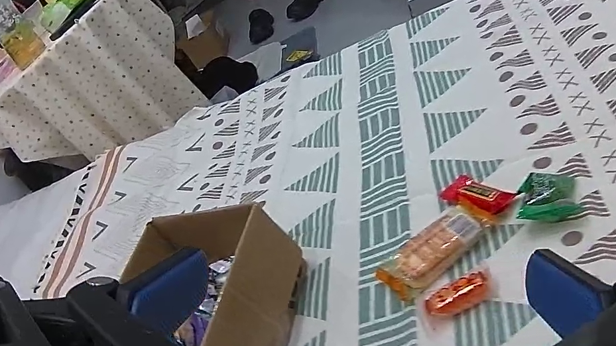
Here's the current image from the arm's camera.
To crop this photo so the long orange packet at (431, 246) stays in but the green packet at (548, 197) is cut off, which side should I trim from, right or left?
right
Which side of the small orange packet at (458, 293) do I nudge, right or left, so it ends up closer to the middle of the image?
right
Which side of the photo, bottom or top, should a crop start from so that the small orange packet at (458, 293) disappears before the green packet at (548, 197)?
bottom
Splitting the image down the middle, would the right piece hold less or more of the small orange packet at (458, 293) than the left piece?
more
